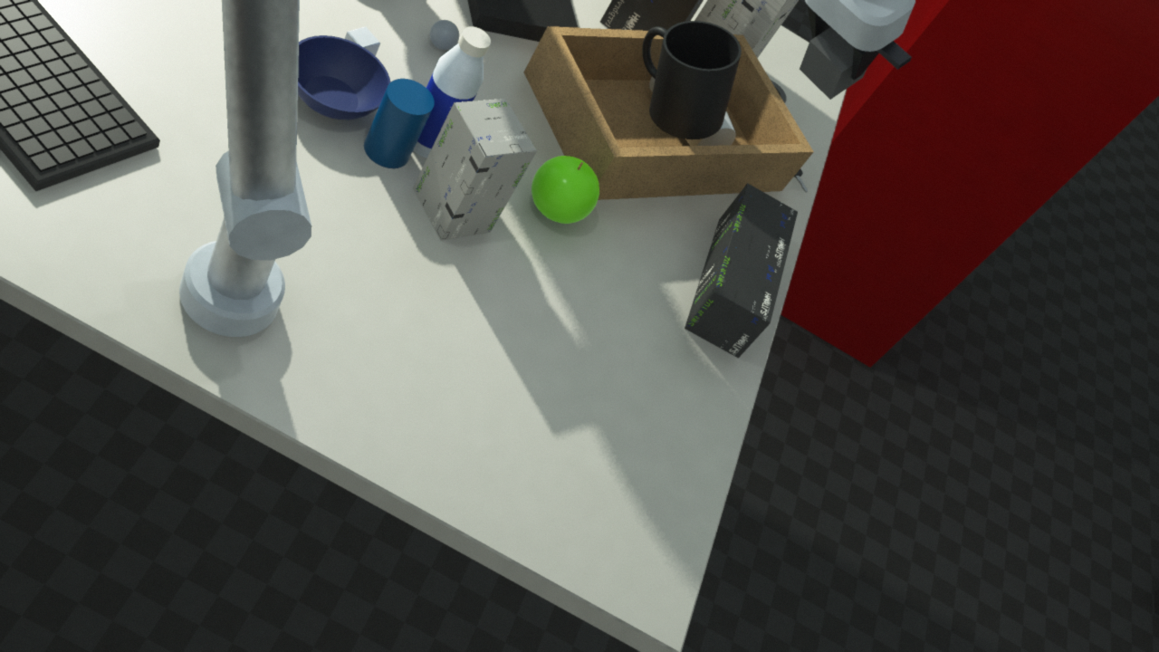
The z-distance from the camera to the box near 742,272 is 1.35 metres.
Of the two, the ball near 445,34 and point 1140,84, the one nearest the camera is the ball near 445,34.
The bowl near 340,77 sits 1.36 metres from the camera.
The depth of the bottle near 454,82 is 1.27 metres.
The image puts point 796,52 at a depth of 1.79 metres.
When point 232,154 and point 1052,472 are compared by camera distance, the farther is point 1052,472.
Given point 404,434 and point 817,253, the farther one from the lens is point 817,253.
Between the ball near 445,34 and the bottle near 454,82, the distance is 0.19 metres.
